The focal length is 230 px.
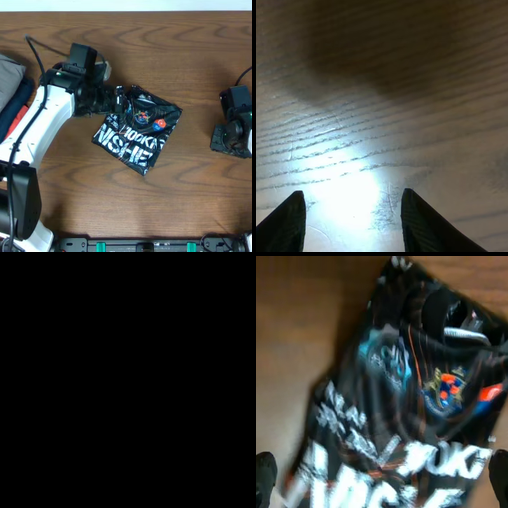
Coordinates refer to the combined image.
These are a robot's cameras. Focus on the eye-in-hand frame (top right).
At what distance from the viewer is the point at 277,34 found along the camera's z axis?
11.9 cm

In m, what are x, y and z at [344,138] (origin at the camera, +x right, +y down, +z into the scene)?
(-0.024, 0.008, 0.144)

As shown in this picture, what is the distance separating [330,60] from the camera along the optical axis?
0.13m

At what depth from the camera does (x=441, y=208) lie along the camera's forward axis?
17.3 cm

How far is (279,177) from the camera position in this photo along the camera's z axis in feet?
0.47

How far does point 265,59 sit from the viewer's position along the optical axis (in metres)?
0.12

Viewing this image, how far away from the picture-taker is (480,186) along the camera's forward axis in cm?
17.2

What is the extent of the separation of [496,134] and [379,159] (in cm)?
7.9

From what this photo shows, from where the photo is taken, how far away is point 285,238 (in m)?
0.07

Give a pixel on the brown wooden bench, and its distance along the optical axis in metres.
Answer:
[466,91], 0.148 metres

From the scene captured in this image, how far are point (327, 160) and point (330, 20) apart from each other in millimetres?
85

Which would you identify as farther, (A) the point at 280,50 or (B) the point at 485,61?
(B) the point at 485,61

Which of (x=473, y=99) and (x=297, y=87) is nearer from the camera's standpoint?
(x=297, y=87)

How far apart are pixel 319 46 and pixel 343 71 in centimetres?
2.0

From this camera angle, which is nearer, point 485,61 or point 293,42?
point 293,42

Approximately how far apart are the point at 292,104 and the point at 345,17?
59 millimetres

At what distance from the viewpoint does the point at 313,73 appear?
0.422ft

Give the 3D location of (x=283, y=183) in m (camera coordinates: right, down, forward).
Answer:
(-0.067, 0.039, 0.146)
